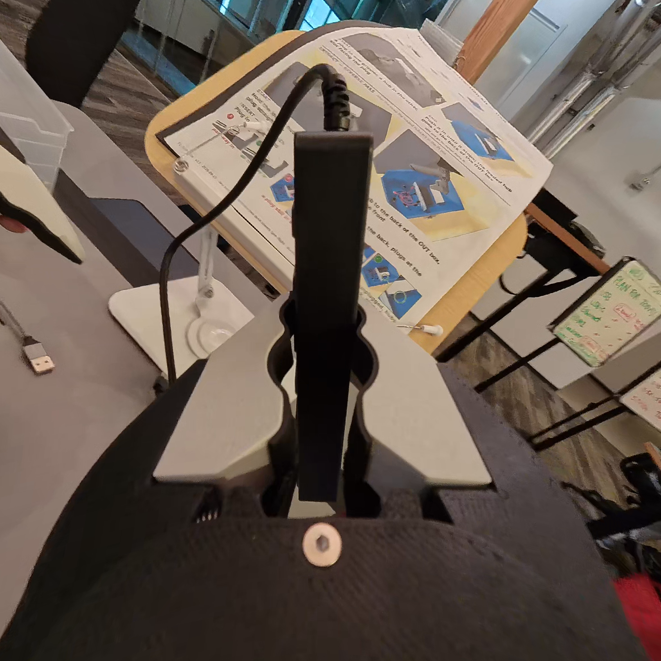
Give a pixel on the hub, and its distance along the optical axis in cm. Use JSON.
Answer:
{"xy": [331, 278], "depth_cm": 10.0}

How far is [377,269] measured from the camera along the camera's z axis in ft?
0.919

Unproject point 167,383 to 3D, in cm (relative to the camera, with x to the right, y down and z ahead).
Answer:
(-16.3, 5.3, 30.8)

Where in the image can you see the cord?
(229,196)

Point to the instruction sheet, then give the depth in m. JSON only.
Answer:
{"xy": [412, 148], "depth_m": 0.315}

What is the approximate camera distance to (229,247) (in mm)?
1998

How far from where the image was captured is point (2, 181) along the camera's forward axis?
0.528ft

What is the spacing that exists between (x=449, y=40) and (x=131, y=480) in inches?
62.26

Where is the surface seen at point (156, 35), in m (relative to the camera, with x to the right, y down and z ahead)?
(-2.355, -3.995, 4.159)

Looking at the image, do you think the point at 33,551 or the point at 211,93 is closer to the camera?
the point at 33,551

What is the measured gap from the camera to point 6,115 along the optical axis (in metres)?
0.294

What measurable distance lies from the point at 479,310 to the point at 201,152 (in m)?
4.509

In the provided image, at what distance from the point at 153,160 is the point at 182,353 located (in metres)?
0.196

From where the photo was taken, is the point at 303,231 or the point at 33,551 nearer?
the point at 303,231

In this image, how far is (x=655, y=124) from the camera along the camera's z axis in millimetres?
3079

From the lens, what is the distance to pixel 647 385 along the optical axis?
1.125 m

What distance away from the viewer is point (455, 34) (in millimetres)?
3043

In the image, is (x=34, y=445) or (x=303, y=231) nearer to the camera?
(x=303, y=231)

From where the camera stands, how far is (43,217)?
0.572 feet

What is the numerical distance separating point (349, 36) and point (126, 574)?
0.476 m
